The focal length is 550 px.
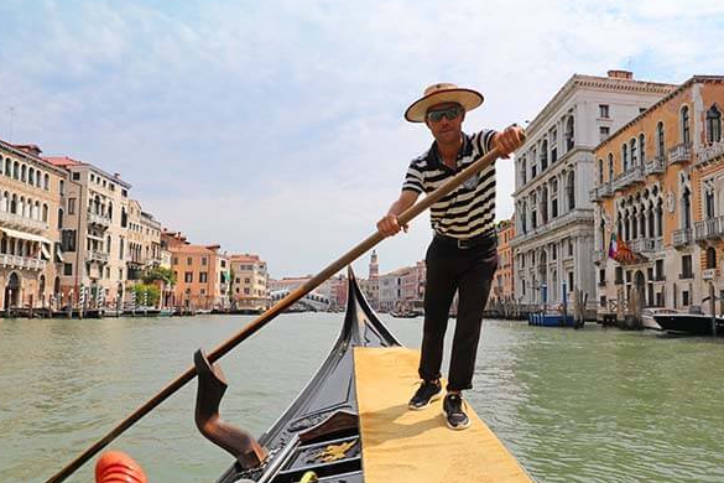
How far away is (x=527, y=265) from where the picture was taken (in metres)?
29.8

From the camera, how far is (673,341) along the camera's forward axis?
1136cm

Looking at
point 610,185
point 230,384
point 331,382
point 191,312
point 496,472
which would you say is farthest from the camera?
point 191,312

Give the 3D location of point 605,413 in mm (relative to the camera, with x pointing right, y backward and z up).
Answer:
(1768, -4015, -1256)

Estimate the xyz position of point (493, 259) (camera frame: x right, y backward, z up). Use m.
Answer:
(0.44, -1.88, -0.07)

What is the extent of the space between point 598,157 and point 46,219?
23488 millimetres

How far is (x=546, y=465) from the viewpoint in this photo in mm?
2673

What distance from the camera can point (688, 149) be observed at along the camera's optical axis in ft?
54.2

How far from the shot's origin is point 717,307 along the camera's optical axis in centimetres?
1445

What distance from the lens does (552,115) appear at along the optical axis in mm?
27098

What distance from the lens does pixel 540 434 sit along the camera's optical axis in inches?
132

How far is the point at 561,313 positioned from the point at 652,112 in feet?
23.2

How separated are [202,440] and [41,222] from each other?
24.2 metres

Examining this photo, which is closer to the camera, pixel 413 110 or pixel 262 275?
pixel 413 110

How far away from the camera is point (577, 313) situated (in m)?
17.2

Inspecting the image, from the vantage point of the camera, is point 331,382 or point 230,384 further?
point 230,384

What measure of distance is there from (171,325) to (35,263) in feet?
24.3

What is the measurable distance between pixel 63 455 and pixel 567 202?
25.2 metres

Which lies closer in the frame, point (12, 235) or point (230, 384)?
point (230, 384)

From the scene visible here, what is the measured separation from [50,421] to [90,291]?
26171mm

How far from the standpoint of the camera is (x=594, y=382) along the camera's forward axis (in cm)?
563

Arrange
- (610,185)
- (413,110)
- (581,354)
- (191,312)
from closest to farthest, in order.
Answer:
(413,110)
(581,354)
(610,185)
(191,312)

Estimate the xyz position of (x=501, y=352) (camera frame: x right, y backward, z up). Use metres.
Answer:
(2.37, -9.37, -1.91)
